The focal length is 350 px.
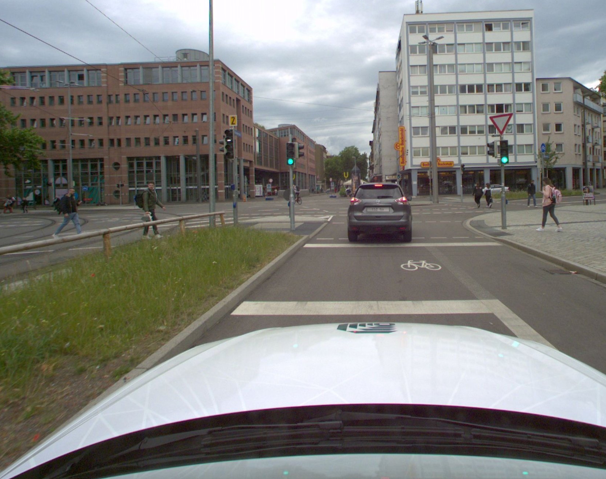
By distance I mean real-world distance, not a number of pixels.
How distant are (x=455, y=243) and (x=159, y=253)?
7.06 metres

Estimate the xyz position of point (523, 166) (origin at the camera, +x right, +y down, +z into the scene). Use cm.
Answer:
(3035, -954, 4370)

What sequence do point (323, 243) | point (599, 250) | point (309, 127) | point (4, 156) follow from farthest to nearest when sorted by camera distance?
point (4, 156)
point (309, 127)
point (323, 243)
point (599, 250)

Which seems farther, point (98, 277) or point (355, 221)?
point (355, 221)

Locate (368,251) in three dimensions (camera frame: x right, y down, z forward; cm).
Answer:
(160, 29, 844)

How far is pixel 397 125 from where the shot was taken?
59.0 m

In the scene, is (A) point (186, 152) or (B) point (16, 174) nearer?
(A) point (186, 152)

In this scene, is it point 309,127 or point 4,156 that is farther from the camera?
point 4,156

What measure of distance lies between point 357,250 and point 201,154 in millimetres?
48117

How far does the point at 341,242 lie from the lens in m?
9.97

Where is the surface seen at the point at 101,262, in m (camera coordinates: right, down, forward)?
(-2.98, 0.30, 6.08)

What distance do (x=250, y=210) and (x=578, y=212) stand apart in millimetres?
20744

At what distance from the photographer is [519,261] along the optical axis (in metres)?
6.68

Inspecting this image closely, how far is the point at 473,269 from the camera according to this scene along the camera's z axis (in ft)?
20.2

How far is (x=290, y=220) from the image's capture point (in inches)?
638

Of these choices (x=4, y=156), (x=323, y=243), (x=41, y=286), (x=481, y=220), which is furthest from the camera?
(x=4, y=156)

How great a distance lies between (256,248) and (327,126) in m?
22.5

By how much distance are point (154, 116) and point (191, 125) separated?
589 centimetres

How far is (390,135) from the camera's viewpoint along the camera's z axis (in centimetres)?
5950

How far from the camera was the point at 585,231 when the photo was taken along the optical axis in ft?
31.1

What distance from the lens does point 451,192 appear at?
4867cm

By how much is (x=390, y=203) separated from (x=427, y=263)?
2.42m

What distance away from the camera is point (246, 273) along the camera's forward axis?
21.0 feet
